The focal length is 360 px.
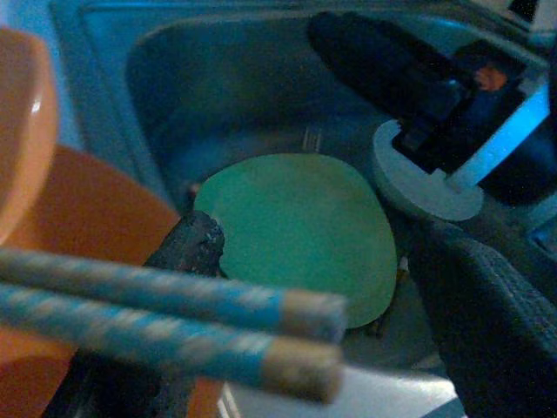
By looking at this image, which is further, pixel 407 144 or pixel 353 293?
pixel 353 293

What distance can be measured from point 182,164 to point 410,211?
27.6cm

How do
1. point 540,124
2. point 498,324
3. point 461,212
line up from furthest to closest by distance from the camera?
point 461,212 → point 540,124 → point 498,324

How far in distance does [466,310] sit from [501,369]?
1.3 cm

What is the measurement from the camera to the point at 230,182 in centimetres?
40.6

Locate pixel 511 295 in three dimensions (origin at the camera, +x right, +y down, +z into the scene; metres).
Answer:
(0.043, 0.016, 0.065)

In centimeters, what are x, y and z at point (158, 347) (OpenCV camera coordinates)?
(-1.9, 2.1, 5.3)

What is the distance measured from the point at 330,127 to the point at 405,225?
0.176 metres

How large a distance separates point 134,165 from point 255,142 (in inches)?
10.66

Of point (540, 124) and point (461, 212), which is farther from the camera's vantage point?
point (461, 212)

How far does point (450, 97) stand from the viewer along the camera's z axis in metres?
0.140

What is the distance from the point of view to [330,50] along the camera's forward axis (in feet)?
0.569

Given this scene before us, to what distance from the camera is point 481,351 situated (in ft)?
0.222

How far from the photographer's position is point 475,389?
0.068 m

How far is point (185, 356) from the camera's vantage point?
52 millimetres

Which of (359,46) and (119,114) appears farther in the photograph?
(119,114)

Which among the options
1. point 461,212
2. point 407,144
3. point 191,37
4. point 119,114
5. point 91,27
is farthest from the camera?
point 461,212

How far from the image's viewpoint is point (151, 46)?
30.4cm

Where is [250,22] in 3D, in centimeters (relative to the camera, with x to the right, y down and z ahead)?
(-3.4, -19.4, 36.2)

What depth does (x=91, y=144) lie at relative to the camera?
0.204 metres

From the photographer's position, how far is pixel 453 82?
0.465 ft

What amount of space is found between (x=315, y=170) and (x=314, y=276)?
147mm

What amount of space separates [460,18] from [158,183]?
0.481 m
